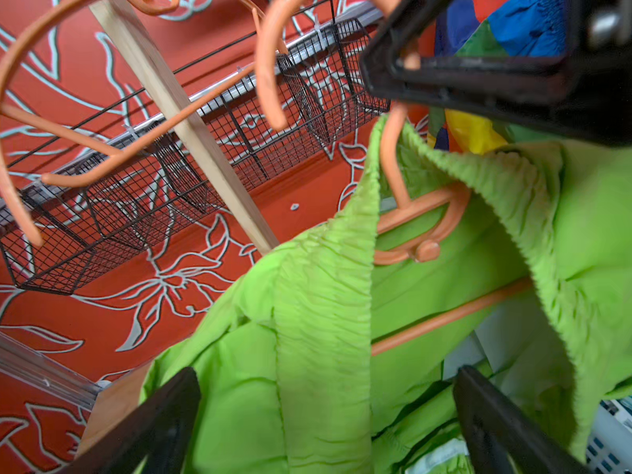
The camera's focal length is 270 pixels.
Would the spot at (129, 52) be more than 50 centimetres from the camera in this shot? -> no
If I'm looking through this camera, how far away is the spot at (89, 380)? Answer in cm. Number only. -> 63.2
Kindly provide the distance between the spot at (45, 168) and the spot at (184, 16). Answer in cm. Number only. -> 31.3
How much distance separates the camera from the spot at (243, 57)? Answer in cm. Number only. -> 41.6
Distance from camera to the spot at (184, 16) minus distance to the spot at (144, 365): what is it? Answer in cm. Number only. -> -26.0
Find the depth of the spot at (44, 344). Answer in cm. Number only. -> 56.8
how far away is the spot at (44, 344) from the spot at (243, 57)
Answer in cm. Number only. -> 66.4
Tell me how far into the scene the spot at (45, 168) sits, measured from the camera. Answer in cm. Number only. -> 43.0
